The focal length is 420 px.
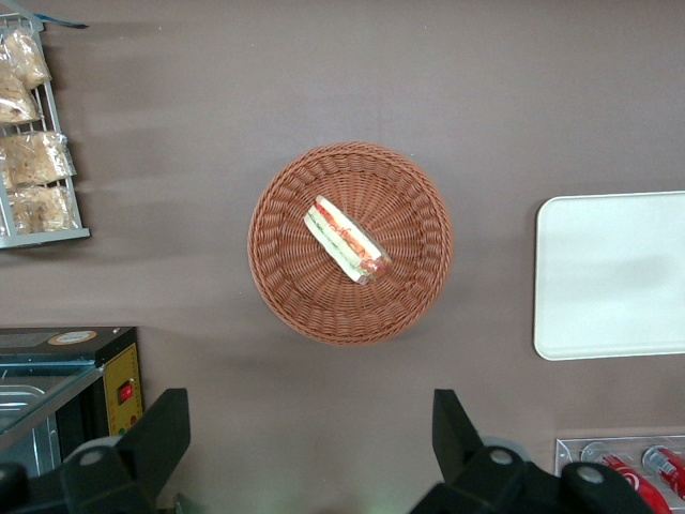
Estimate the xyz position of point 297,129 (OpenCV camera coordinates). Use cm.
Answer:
(-7.0, -19.2, 59.5)

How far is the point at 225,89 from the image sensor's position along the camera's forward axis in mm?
583

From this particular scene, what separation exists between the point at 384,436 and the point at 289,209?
39.2 cm

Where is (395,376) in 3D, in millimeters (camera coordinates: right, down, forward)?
(79, 180, 656)

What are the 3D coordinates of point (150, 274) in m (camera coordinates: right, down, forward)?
(-0.294, 0.018, 0.623)

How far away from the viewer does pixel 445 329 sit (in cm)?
64.7

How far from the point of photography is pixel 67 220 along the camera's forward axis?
576 mm

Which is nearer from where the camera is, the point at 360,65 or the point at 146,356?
the point at 360,65

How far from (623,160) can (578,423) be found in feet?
1.380

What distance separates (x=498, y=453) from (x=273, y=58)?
0.598m

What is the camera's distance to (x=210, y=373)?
0.652 metres

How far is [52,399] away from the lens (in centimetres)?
45.9

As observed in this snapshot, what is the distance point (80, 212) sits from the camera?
23.63 inches

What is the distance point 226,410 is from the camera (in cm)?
66.0

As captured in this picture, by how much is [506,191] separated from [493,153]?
5.8cm

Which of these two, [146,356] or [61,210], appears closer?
[61,210]

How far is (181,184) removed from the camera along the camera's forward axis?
60.3cm

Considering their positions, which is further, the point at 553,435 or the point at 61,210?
the point at 553,435

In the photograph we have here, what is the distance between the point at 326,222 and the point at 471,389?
14.33 inches

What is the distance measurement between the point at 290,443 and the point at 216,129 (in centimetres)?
49.9

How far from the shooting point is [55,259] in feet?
2.022
